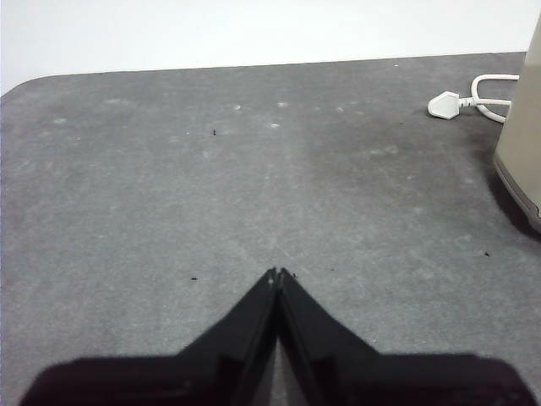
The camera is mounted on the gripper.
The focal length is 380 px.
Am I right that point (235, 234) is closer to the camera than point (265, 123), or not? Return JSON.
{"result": true}
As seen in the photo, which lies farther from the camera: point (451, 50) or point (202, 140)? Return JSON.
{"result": "point (451, 50)"}
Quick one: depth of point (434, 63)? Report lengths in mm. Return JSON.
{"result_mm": 683}
